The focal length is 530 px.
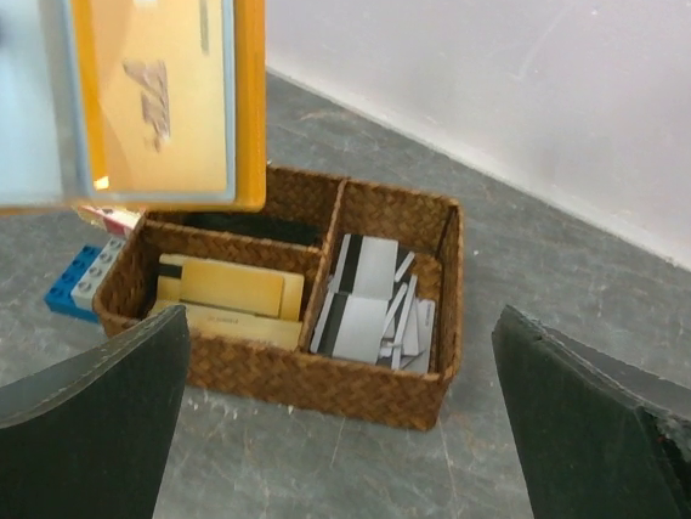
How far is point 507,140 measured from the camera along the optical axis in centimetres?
61.3

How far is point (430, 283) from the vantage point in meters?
0.499

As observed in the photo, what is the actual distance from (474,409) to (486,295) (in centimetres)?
11.9

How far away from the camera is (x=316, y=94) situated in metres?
0.706

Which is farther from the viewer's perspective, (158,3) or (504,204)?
(504,204)

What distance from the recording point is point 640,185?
1.811 feet

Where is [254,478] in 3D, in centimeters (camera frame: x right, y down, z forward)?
(-6.4, 15.4, 37.1)

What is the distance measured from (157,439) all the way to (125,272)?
312 mm

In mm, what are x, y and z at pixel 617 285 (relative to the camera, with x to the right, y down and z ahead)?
(272, 26, 522)

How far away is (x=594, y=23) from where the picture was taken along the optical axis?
1.611ft

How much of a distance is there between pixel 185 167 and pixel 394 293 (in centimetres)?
28.7

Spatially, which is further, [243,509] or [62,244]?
[62,244]

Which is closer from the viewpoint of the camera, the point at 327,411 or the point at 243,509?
the point at 243,509

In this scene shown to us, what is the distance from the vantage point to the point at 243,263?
0.435 meters

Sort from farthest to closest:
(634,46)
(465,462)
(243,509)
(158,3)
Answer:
(634,46) > (465,462) > (243,509) > (158,3)

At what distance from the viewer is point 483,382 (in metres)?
0.436

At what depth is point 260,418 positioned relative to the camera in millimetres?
401

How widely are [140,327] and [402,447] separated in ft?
1.026

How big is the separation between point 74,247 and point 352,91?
39.8 cm

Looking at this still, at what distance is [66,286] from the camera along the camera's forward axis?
17.40 inches

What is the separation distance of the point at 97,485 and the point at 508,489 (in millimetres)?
353

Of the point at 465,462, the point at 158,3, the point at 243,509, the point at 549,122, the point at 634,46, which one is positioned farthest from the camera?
the point at 549,122

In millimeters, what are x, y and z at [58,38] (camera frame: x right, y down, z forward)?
(-106, -82, 192)
